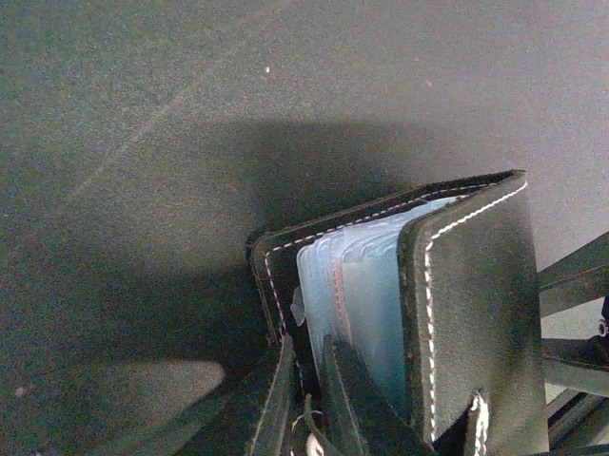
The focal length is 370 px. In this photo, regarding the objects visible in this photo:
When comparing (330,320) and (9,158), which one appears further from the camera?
(330,320)

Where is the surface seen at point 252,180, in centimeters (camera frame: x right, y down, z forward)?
(-1.3, -1.2, 8.9)

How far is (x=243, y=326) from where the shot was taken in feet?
0.30

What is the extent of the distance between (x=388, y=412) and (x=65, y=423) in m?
0.06

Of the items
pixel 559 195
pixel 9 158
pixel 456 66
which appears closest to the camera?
pixel 9 158

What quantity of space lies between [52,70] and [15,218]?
0.091 feet

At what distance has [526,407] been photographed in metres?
0.10

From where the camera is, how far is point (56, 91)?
6.8 centimetres

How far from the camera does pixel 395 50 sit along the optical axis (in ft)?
0.35

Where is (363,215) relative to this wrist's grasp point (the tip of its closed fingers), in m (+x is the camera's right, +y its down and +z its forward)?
(0.015, -0.037, 0.006)

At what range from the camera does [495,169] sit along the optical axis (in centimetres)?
13.8

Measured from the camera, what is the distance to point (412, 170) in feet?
0.38

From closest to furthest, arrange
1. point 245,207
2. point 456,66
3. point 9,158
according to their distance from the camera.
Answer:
1. point 9,158
2. point 245,207
3. point 456,66

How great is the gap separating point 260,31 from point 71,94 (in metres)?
0.04

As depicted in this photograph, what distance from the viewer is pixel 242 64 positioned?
0.09 meters

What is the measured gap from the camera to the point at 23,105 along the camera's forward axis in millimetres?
65

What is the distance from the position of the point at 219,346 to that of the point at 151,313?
1.8 centimetres

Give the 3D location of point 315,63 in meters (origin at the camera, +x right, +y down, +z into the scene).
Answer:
(0.003, -0.043, 0.095)

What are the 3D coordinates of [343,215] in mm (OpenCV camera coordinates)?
(10, -4, 101)

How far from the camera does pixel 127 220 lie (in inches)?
3.00

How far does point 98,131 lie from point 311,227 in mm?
51

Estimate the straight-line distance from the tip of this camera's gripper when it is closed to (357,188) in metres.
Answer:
0.05

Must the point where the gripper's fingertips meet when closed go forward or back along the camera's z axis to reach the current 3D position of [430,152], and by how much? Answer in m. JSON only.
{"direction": "forward", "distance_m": 0.024}

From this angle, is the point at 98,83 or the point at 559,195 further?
the point at 559,195

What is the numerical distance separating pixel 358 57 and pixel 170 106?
0.174 ft

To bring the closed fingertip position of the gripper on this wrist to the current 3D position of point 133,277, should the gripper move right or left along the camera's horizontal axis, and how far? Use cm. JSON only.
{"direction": "left", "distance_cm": 3.6}
